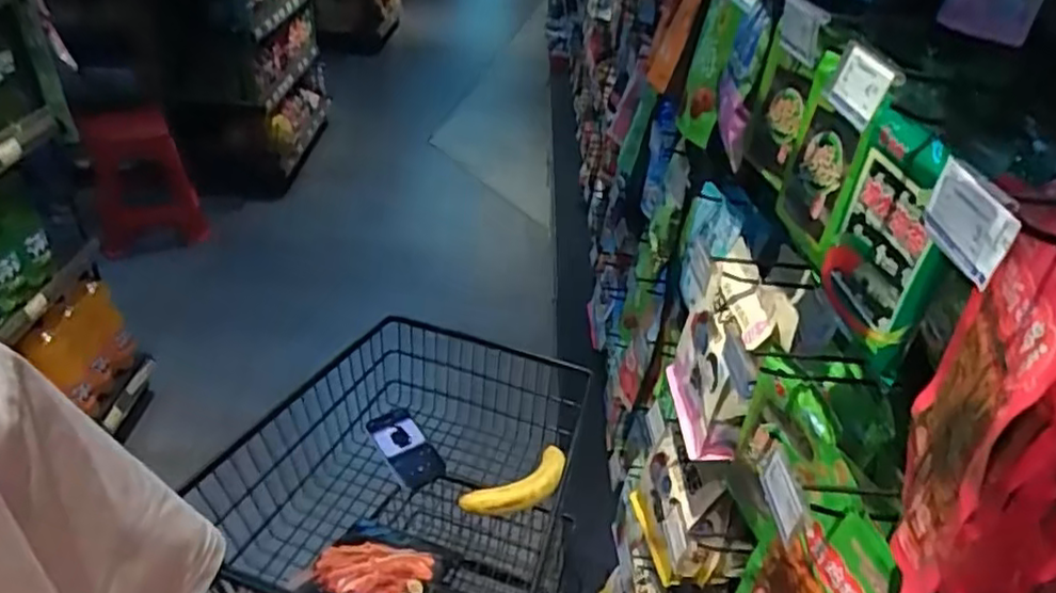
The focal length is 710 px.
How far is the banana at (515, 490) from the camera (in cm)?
108.6
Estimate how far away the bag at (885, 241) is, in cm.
59.5
